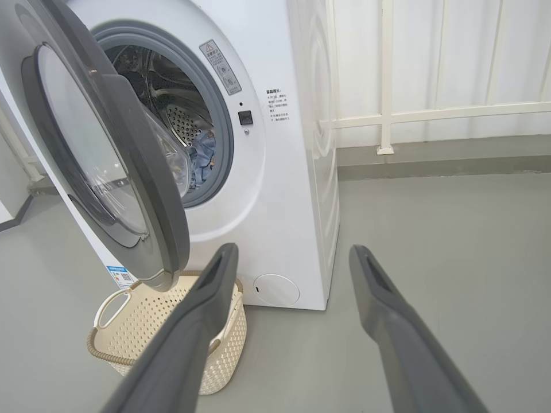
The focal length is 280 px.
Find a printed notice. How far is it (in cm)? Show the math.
Location: (276, 96)
Edges: (275, 88), (279, 121)
Size in pixels = sqrt((279 - 275)^2 + (121 - 88)^2) = 33 px
Real size ≈ 4.7 cm
Depth = focal length * real size / size in pixels = 280 * 4.7 / 33 = 39.9 cm
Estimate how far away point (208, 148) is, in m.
0.635
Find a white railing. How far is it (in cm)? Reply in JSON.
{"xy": [385, 119], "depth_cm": 115.2}
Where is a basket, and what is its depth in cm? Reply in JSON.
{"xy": [117, 339], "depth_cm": 57.9}
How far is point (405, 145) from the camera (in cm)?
127.6
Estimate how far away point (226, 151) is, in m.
0.491
